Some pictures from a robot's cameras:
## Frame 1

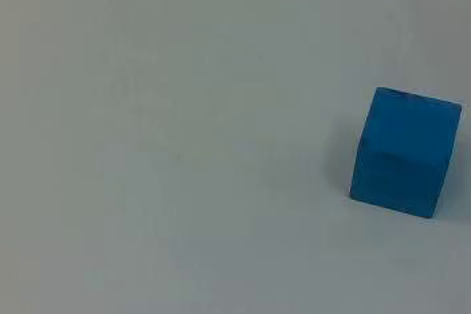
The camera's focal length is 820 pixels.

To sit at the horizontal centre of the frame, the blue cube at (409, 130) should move left.
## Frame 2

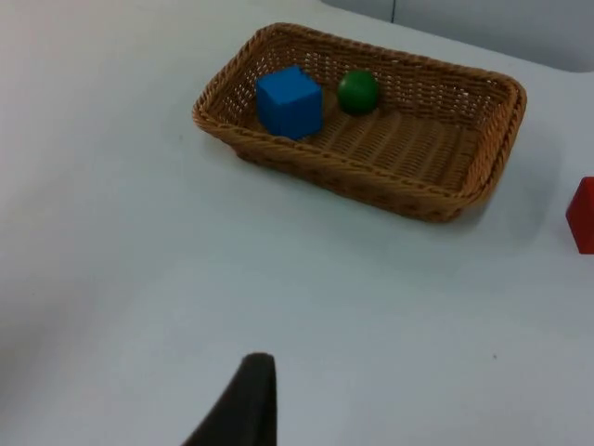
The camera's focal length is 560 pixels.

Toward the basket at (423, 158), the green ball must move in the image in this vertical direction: down.
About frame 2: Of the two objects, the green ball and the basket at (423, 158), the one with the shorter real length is the green ball.
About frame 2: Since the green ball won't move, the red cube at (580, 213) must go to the left in the image to meet it.
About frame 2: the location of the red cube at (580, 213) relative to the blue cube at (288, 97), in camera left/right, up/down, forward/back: 10.0 inches right, 4.5 inches down and 1.8 inches back
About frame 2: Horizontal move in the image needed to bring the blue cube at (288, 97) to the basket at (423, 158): right.
